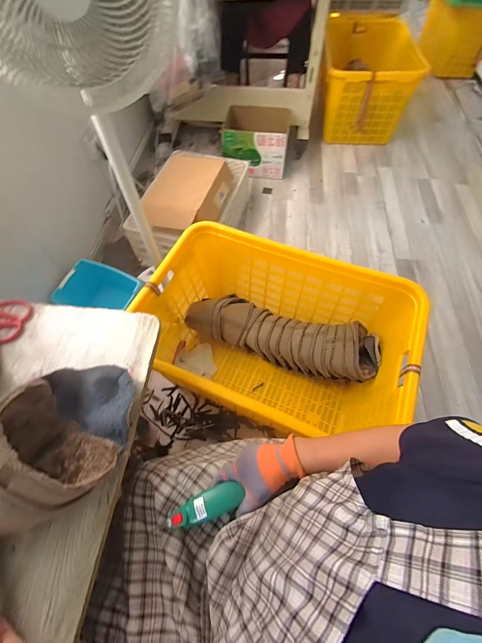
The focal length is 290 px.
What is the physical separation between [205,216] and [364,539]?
1.18 metres

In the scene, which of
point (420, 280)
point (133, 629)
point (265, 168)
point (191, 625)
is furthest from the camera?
point (265, 168)

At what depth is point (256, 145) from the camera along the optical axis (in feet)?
5.35

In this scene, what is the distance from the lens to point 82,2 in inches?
16.61

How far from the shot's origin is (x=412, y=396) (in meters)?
0.66

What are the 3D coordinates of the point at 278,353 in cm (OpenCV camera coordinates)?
(13.0, 11.0, 100.5)

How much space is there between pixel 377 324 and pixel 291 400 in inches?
15.65

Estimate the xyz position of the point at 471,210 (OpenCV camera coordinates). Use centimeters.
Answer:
(125.8, -60.4, 158.2)

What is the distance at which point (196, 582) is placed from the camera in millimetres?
455

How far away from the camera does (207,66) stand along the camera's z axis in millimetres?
1424

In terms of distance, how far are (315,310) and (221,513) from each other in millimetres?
735

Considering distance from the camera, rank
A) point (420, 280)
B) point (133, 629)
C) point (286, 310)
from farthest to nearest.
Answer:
point (420, 280) → point (286, 310) → point (133, 629)

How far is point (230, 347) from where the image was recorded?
1.14 m

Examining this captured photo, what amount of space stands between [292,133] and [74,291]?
5.076ft

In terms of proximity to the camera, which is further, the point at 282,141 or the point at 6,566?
the point at 282,141

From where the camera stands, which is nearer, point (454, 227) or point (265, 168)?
point (454, 227)

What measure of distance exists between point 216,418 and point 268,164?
4.787 ft

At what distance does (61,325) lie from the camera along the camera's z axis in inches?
24.33

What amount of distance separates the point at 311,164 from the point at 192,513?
6.538ft

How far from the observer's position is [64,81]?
1.580ft

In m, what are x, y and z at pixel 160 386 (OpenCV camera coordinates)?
(-0.312, 0.252, 1.120)

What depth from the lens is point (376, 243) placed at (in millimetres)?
1476
